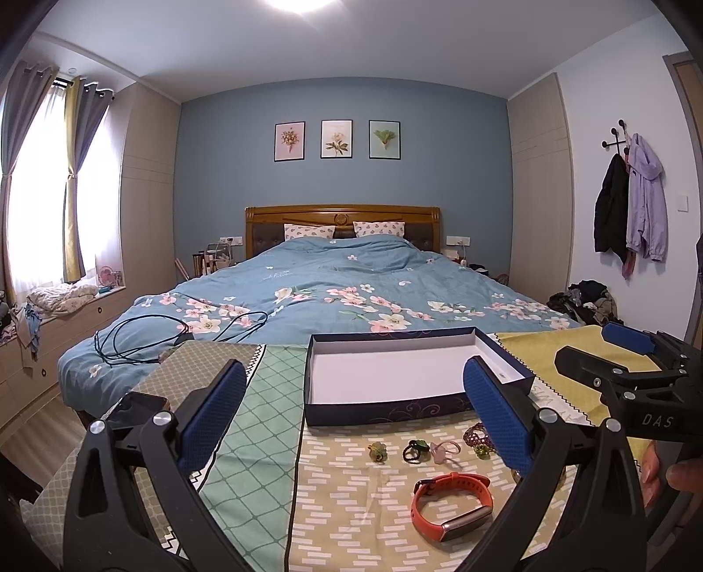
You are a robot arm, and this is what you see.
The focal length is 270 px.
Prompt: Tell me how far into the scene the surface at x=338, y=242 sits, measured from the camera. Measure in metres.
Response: The surface at x=338, y=242 sits about 2.168m away.

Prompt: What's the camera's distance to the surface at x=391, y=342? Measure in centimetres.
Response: 45.7cm, roughly.

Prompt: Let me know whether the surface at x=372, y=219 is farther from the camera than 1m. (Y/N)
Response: Y

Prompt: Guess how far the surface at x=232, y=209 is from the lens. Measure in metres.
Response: Around 2.448m.

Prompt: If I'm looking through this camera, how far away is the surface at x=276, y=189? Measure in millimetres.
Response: It's 2418mm away.

